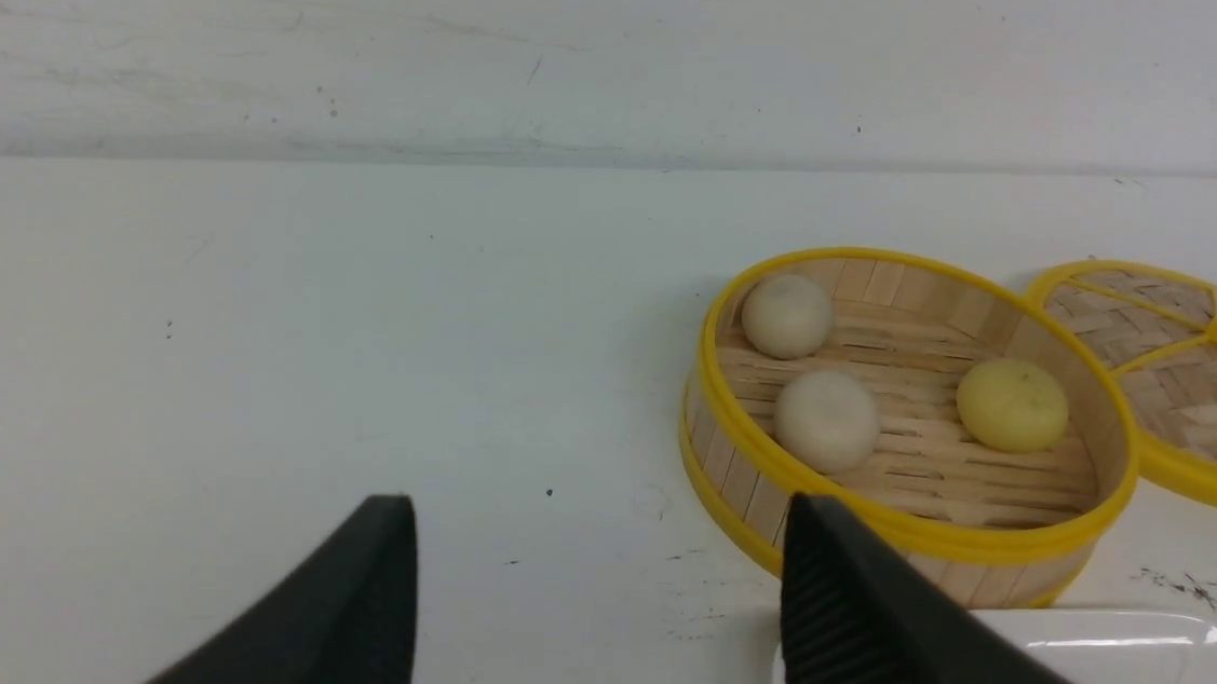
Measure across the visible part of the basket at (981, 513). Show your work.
Actual size ≈ 22.1 cm
Edge pixels: (687, 388), (1135, 463)
Apparent size = √((1135 − 687)² + (463 − 388)²) = 454 px
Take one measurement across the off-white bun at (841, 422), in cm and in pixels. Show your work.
Actual size ≈ 5.1 cm
Edge pixels: (774, 422), (878, 422)
Apparent size = 878 − 774 = 104 px
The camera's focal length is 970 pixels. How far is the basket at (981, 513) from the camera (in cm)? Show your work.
Depth = focal length × actual size / apparent size = 970 × 22.1 / 454 = 47.2 cm
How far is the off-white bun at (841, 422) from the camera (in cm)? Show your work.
Depth = focal length × actual size / apparent size = 970 × 5.1 / 104 = 47.6 cm
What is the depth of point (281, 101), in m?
0.736
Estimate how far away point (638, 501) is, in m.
0.510
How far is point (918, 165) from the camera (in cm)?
84.5
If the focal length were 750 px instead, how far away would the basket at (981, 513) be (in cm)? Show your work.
Depth = focal length × actual size / apparent size = 750 × 22.1 / 454 = 36.5 cm
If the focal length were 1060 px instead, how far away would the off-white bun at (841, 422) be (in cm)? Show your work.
Depth = focal length × actual size / apparent size = 1060 × 5.1 / 104 = 52.0 cm
